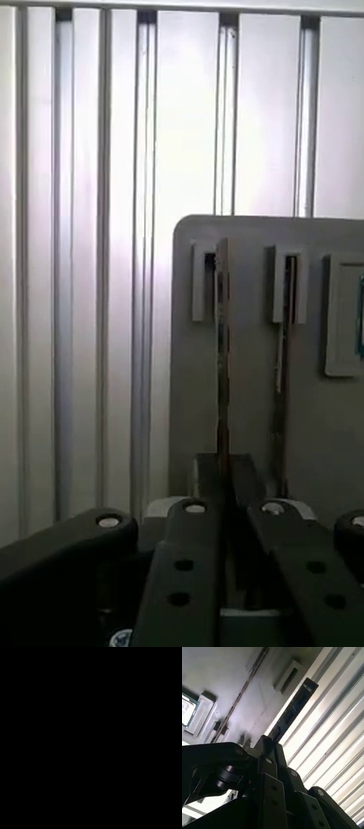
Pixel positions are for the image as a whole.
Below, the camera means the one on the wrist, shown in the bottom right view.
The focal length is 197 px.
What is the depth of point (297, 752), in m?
0.27
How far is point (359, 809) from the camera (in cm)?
32.7
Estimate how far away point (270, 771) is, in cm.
10.7
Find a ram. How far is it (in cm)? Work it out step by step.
Position in the image: (292, 711)
Edge pixels: (271, 739), (312, 681)
Apparent size = sqrt((312 - 271)^2 + (739 - 681)^2) = 71 px
Actual size: about 4.9 cm
Distance = focal length * actual size / apparent size = 197 * 4.9 / 71 = 13.6 cm
